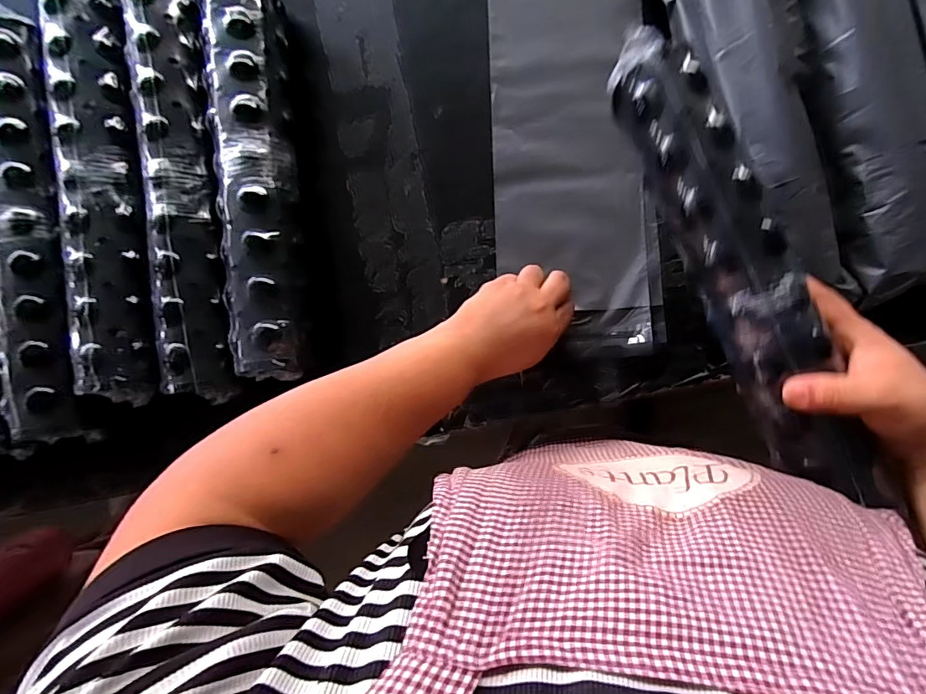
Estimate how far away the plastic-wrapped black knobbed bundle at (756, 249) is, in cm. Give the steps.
Edge pixels: (636, 27), (858, 503)
Physical span ≈ 38.9 cm
Apparent span = √((858 − 636)² + (503 − 27)²) = 525 px
Focal length ≈ 470 px
Depth = focal length × physical span ÷ apparent span = 470 × 38.9 ÷ 525 = 34.8 cm
